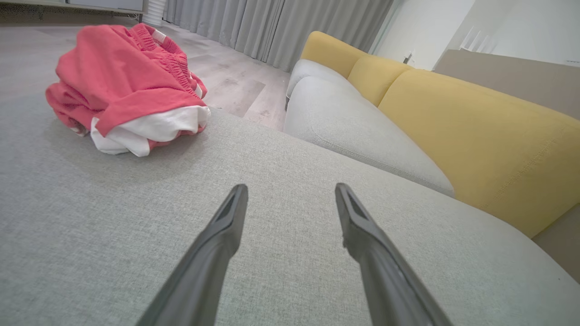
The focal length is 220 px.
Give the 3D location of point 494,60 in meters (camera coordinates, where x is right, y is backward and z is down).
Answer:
(1.144, -1.187, -0.634)

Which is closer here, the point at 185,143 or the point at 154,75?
the point at 154,75

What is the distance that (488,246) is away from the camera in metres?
0.357

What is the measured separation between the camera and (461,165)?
2.632 feet

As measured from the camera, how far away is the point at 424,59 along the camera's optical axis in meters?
1.851

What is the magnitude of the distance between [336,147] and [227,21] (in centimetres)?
353.4

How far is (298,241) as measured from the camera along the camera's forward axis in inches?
8.54

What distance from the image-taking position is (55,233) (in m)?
0.148

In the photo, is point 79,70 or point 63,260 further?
point 79,70

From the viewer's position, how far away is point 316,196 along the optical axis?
28.5 centimetres

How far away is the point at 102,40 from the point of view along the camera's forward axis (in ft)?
0.666

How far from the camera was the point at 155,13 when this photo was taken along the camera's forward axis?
2.497m

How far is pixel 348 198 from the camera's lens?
0.094 metres

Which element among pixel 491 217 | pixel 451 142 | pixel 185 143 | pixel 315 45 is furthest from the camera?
pixel 315 45

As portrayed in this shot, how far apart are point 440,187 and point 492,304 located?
0.528 m

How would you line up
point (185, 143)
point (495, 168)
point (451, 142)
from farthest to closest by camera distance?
point (451, 142) > point (495, 168) > point (185, 143)

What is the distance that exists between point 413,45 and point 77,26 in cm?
291.5

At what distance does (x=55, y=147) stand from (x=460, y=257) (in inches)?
19.23

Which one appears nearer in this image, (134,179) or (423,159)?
(134,179)

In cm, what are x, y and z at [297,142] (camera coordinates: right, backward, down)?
(1.3, -42.9, -5.9)

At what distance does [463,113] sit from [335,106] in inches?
20.53

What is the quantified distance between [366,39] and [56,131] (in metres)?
3.948

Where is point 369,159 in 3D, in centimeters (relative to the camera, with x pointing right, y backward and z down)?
(23.0, -64.1, -4.1)
